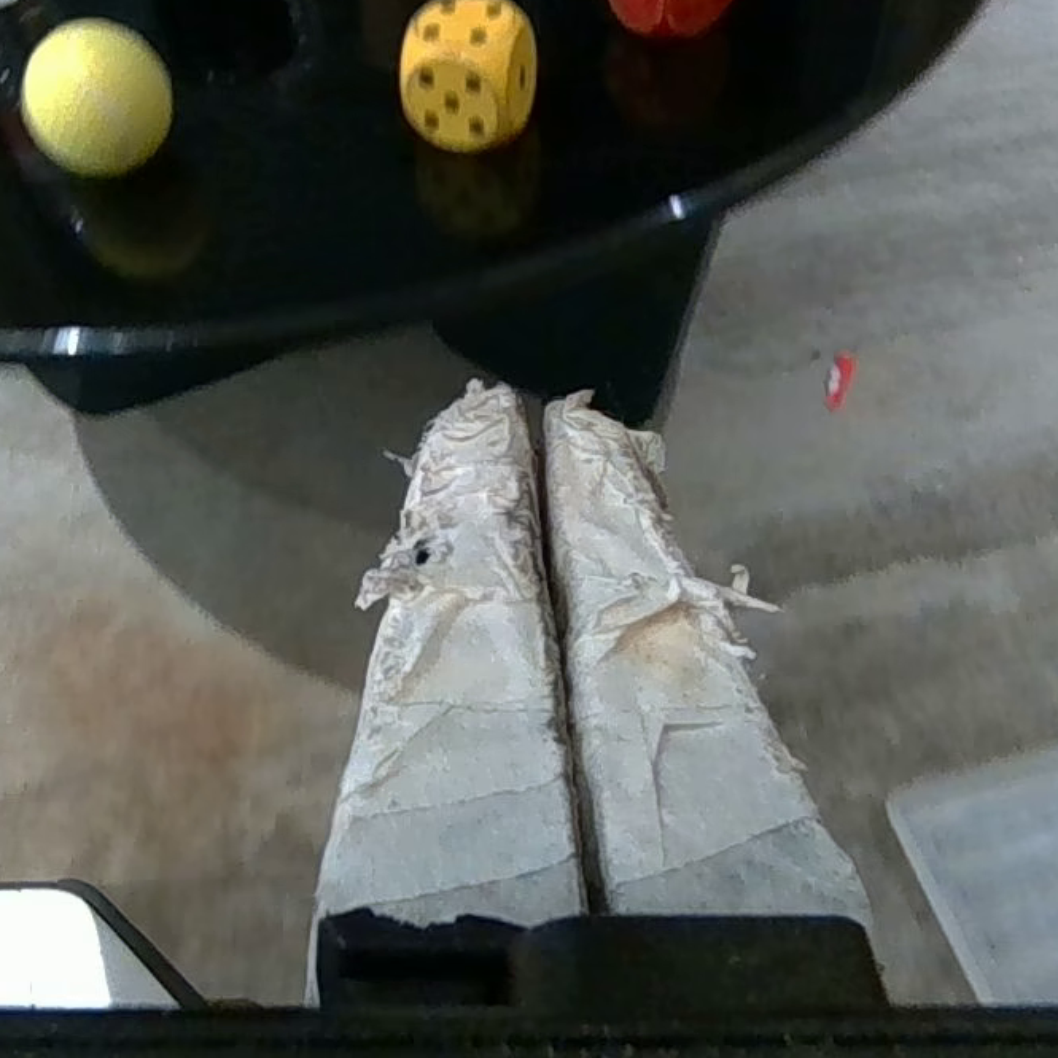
1. To stop the fuzzy yellow-green tennis ball from being pushed sideways into the red die at (669, 5), which side of the fuzzy yellow-green tennis ball should a stopper go on, right or left, as the camera sees it?
right
2. Claim one: the yellow die at (471, 45) sits left of the fuzzy yellow-green tennis ball. Claim two: the yellow die at (471, 45) sits right of the fuzzy yellow-green tennis ball. Which claim is false, the first claim or the second claim?
the first claim
3. If the red die at (669, 5) drifted to the left in the image, would it gain clearance from the yellow die at (471, 45)?
no
